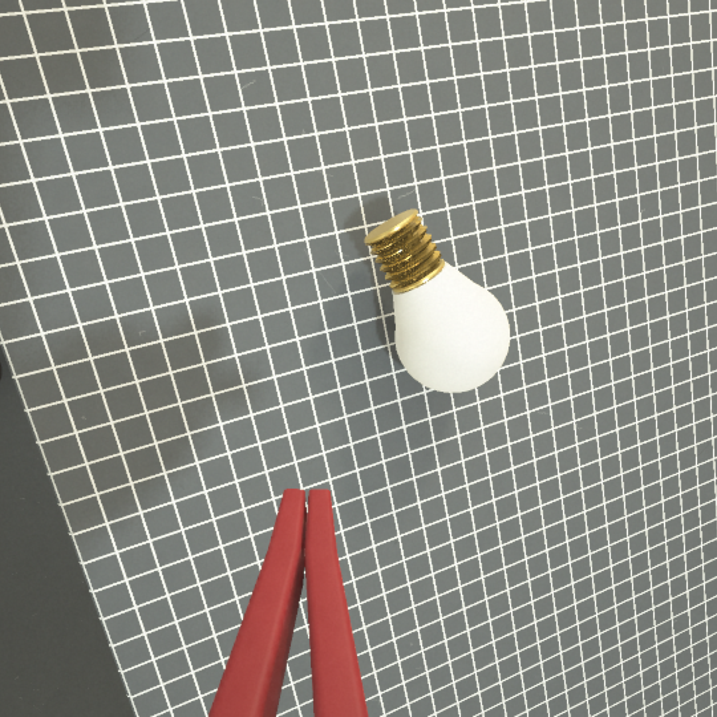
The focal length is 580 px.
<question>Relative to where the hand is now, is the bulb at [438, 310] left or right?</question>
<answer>Right.</answer>
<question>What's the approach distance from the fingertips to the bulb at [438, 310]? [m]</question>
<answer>Roughly 0.107 metres.</answer>
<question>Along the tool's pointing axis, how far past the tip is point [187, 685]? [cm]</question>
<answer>Roughly 2.4 centimetres.</answer>
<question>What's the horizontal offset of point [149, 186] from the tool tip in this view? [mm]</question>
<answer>70 millimetres left.</answer>
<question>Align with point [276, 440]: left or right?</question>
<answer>Left.</answer>
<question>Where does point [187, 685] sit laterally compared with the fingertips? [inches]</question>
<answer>2.6 inches left.</answer>
